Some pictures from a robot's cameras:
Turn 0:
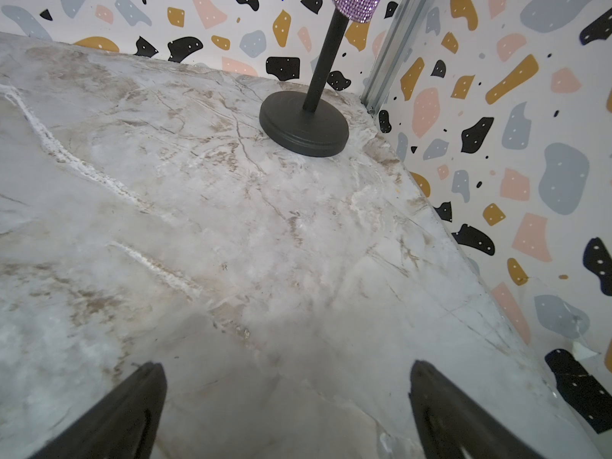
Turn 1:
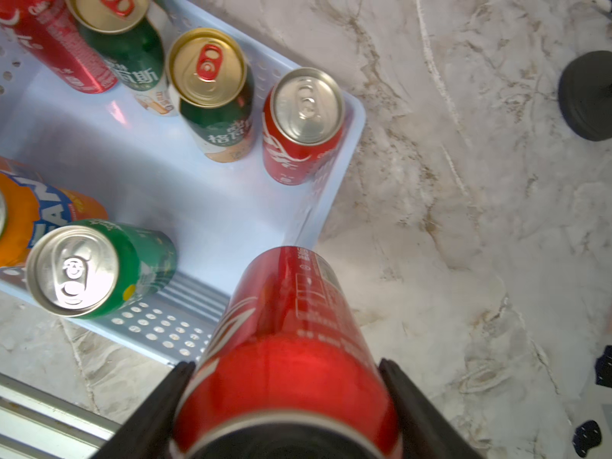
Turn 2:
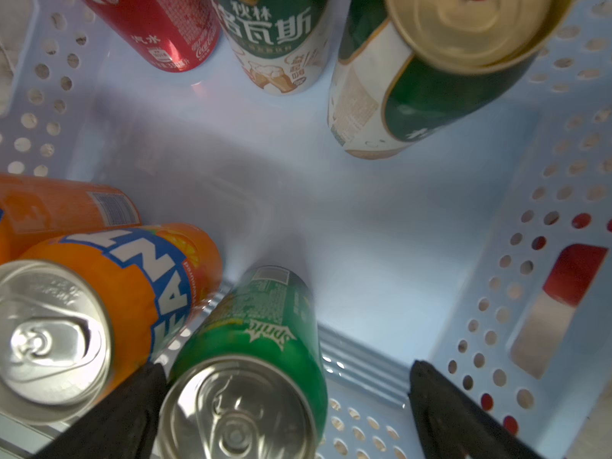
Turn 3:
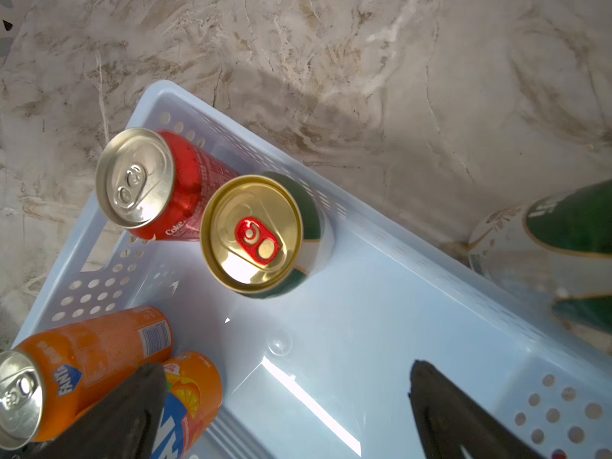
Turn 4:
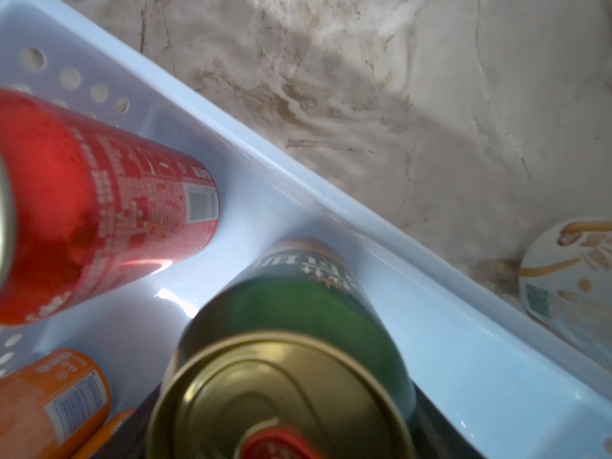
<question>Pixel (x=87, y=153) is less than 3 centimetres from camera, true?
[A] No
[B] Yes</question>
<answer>A</answer>
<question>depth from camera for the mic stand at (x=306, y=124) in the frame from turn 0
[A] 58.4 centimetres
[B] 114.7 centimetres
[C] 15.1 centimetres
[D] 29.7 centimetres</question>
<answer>D</answer>
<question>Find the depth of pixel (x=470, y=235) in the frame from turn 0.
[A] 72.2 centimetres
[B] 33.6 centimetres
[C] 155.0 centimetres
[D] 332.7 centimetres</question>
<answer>B</answer>
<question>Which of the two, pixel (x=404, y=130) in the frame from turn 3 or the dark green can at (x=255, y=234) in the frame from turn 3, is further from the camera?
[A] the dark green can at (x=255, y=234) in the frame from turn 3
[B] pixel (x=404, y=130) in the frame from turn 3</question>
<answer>B</answer>
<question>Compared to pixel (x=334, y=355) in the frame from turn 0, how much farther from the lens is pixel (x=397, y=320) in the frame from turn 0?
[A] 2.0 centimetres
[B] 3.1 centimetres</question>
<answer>B</answer>
